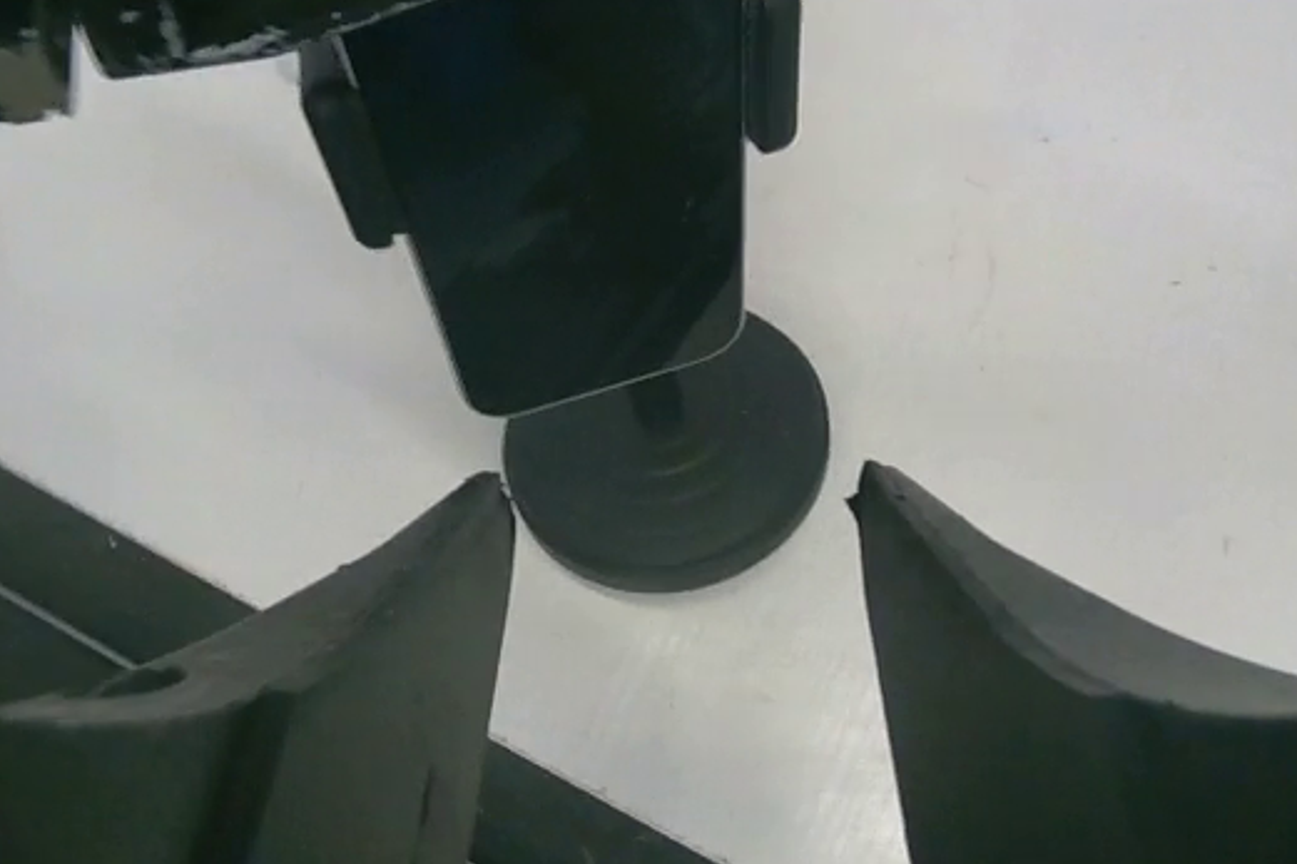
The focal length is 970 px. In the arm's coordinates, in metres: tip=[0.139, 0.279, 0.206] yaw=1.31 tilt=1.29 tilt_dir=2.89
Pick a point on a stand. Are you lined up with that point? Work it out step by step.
Stand: pixel (665, 484)
Going straight down, the gripper lands at: (710, 652)
Offset right in the picture ≈ -0.014 m
Offset up in the picture ≈ 0.053 m
Picture right, in the arm's axes = (cos(yaw), sin(yaw)) = (cos(1.31), sin(1.31)) = (0.258, 0.966)
Picture up, in the arm's axes = (-sin(yaw), cos(yaw)) = (-0.966, 0.258)
Move = offset right × picture right + offset up × picture up = -0.014 × (0.258, 0.966) + 0.053 × (-0.966, 0.258) = (-0.055, 0.000) m
Target = tip + move = (0.139, 0.279) + (-0.055, 0.000) = (0.084, 0.279) m
Distance to move = √((-0.055)² + 0.000²) = 0.055 m
Lined up (within 0.02 m)? 0.055 ≥ 0.02, so no
